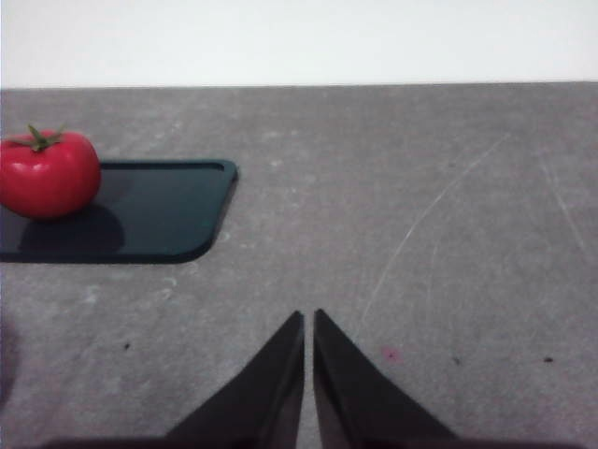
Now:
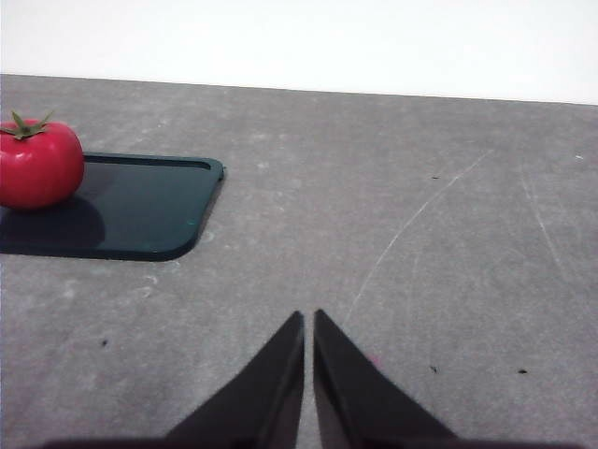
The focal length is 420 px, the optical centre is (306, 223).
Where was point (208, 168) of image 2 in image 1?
[222, 169]
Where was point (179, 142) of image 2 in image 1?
[193, 145]
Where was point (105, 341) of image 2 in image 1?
[127, 345]
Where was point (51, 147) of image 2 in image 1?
[68, 156]
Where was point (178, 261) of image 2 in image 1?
[196, 262]
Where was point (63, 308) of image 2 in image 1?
[86, 313]
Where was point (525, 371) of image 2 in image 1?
[551, 360]
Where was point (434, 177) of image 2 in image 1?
[449, 165]
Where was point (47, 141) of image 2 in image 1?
[63, 151]
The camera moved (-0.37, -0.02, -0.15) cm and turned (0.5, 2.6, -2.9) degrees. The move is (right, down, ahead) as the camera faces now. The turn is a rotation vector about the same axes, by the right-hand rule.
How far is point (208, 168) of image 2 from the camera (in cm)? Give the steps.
Same point in image 1: (222, 169)
Lens distortion: small
With the camera's turn undone = (222, 169) rotated by (-0.5, -2.6, 2.9) degrees = (205, 167)
Shift in x = 205 - 208 = -3 px, too small to triangulate
Estimated depth ~ 43.4 cm
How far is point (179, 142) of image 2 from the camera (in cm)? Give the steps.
Same point in image 1: (193, 145)
Lens distortion: small
With the camera's turn undone = (193, 145) rotated by (-0.5, -2.6, 2.9) degrees = (177, 142)
Shift in x = 177 - 179 = -2 px, too small to triangulate
Estimated depth ~ 49.2 cm
